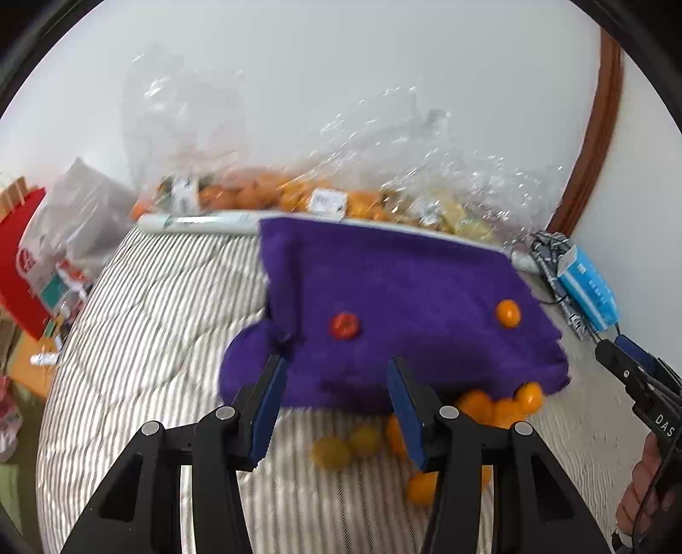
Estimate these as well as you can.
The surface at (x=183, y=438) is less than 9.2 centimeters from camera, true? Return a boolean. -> true
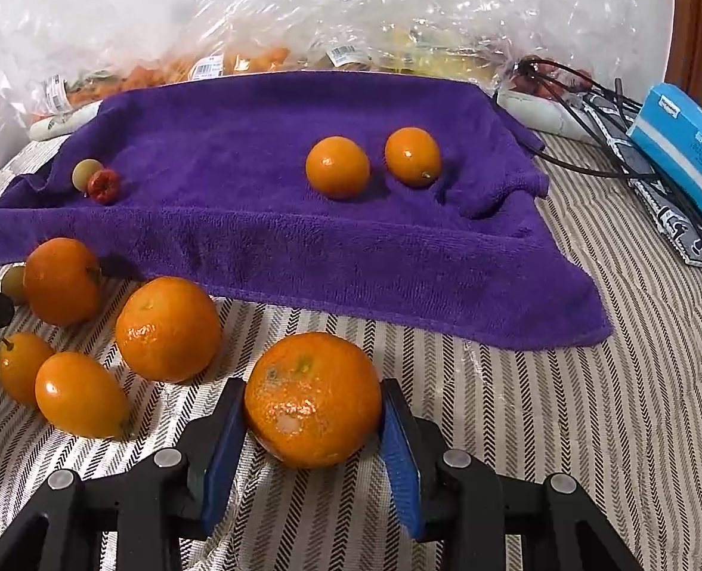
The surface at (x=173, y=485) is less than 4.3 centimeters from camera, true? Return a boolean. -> false
